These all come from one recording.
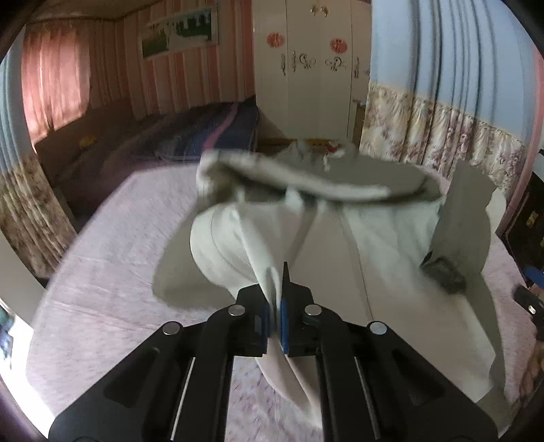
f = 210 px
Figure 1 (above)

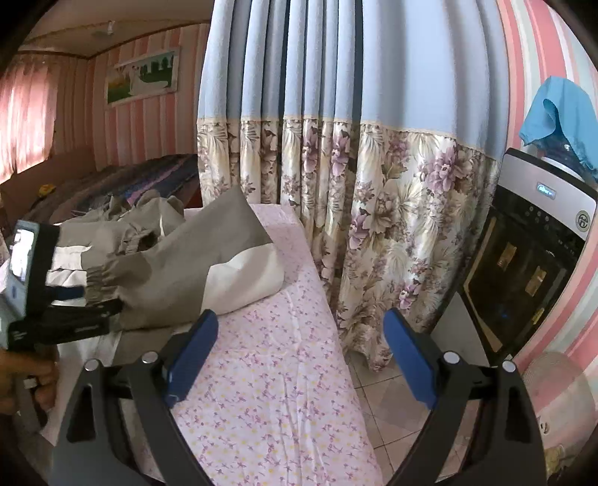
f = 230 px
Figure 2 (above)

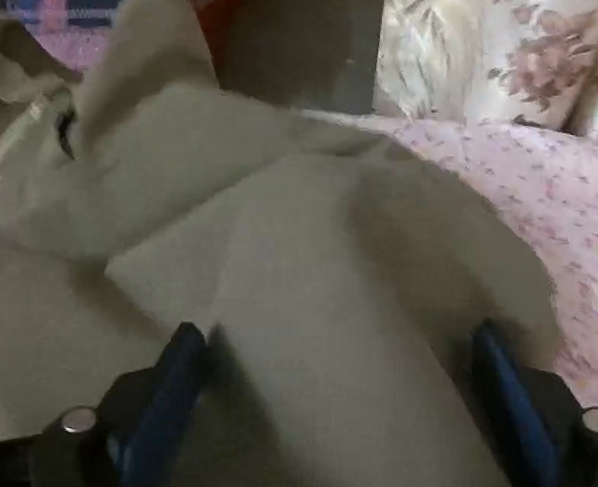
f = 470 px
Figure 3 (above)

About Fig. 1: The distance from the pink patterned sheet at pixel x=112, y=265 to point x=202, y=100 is 3.18 meters.
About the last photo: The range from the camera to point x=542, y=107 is 0.23 meters.
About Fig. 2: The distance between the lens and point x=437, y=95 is 0.41 meters.
